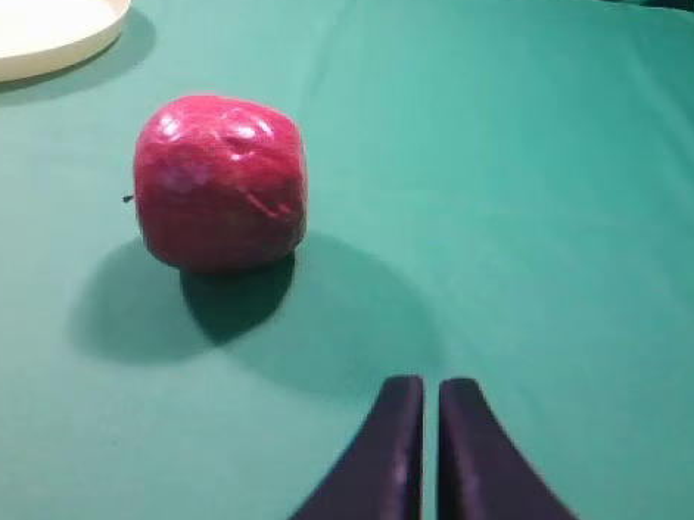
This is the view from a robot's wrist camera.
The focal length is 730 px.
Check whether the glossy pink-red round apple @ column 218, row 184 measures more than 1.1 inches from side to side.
Yes
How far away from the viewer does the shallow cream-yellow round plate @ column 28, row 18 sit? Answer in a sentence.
I'd estimate 20.8 inches.
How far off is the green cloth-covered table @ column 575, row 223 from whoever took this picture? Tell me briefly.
Close to 15.8 inches.
